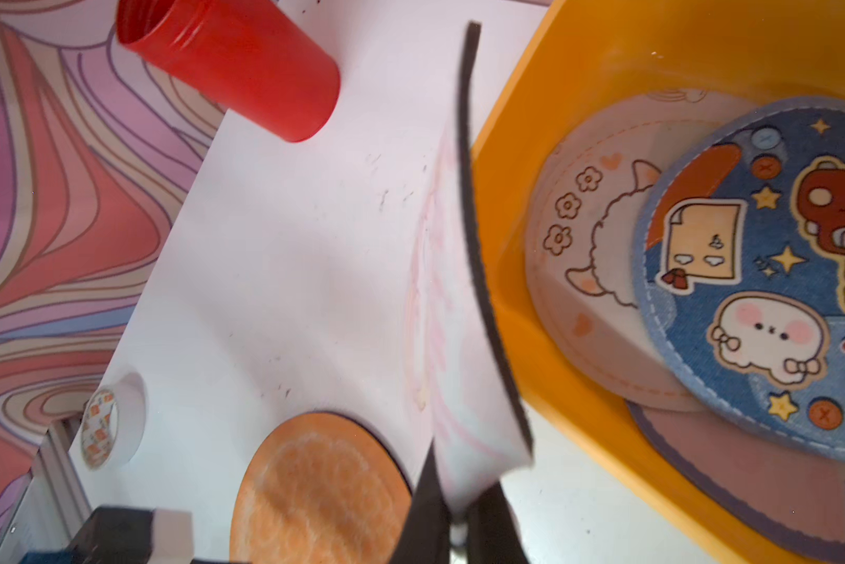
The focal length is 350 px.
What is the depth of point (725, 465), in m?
0.187
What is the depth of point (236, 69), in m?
0.310
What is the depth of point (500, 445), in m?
0.061
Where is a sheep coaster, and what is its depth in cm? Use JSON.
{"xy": [587, 241], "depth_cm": 25.5}
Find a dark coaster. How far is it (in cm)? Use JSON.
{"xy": [739, 480], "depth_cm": 18.2}
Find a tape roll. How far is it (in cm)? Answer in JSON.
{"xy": [113, 424], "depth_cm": 40.6}
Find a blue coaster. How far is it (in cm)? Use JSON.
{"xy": [792, 272], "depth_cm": 18.7}
